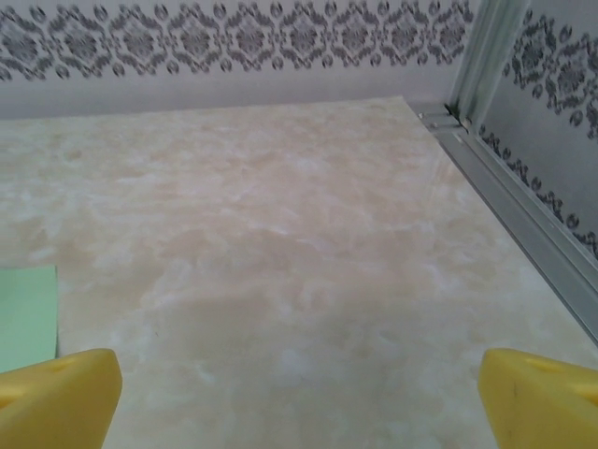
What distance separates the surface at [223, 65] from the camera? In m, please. Approximately 0.417 m.
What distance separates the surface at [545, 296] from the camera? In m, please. Approximately 0.250 m.
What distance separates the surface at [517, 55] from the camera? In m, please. Approximately 0.398 m.
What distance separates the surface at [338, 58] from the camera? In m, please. Approximately 0.437 m.
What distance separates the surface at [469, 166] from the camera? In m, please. Approximately 0.383 m.
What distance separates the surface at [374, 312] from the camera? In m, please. Approximately 0.235 m.
